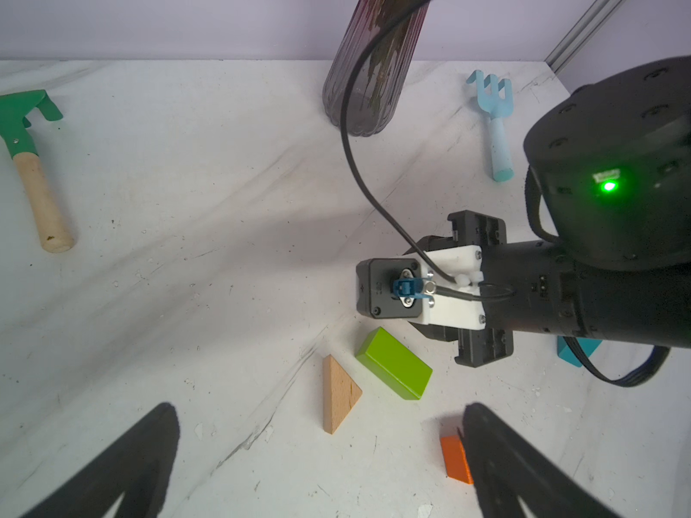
The camera sees pixel (379, 107) at a depth of 376 mm.
The difference in camera distance, pixel (405, 426) minus pixel (610, 81), is 138 mm.
The camera is separated from pixel (632, 252) by 132 mm.
The z-distance from the camera to pixel (324, 238) is 329 mm.
Between pixel (275, 454) and pixel (115, 104), the one closer to the camera is pixel (275, 454).
In the real scene, pixel (379, 107) and pixel (405, 426) are separated by 343 mm, point to point.
